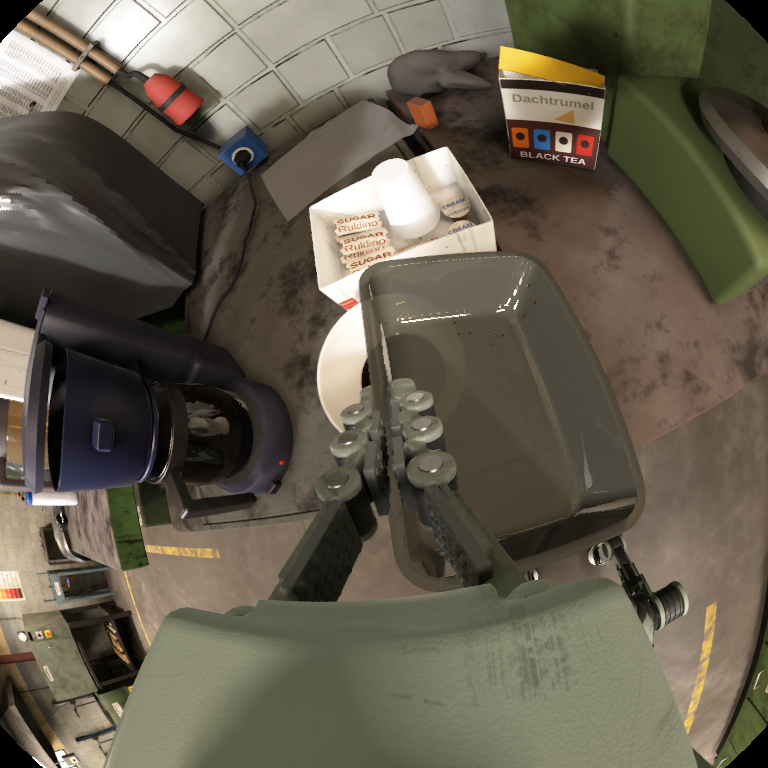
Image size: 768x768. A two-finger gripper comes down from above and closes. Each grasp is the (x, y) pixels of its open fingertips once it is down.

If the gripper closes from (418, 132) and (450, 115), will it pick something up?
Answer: No

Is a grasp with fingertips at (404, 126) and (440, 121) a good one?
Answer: No

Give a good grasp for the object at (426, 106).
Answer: [[410, 125], [437, 106]]

